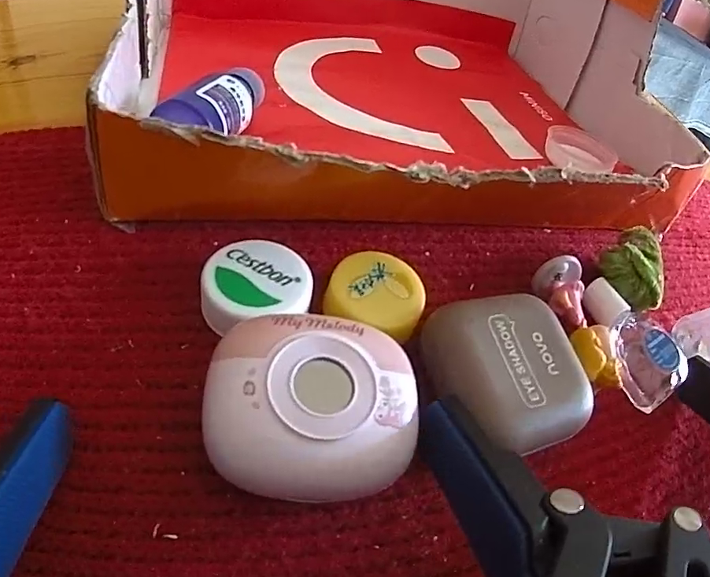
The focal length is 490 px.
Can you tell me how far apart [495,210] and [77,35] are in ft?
0.934

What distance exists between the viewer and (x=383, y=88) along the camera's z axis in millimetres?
253

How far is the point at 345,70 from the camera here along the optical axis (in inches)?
10.21

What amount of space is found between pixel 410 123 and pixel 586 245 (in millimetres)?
103

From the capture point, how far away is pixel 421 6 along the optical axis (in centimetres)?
30.6

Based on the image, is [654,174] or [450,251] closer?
[450,251]

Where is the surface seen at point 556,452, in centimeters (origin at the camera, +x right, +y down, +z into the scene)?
(6.5, 5.0, 13.5)

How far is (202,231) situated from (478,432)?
0.359 feet

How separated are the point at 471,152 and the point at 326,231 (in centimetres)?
9.8

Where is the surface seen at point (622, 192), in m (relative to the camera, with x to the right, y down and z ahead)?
(0.105, -0.034, 0.163)

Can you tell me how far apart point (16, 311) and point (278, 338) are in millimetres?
83

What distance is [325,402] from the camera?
0.338ft

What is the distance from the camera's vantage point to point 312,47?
273mm

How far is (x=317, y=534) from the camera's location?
106 mm

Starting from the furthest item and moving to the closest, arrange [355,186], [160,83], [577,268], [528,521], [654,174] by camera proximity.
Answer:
1. [654,174]
2. [160,83]
3. [577,268]
4. [355,186]
5. [528,521]

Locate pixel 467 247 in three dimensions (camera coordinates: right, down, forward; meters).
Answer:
(0.044, -0.015, 0.183)

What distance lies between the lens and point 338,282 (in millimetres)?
141

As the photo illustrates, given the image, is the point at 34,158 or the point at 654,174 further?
the point at 654,174

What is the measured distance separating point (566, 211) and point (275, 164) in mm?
123

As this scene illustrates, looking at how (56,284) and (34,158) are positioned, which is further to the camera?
(34,158)

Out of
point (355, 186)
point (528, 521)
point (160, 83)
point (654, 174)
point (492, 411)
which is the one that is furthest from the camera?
point (654, 174)

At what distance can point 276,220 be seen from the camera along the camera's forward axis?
0.167 m

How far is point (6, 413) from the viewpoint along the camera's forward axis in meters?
0.100
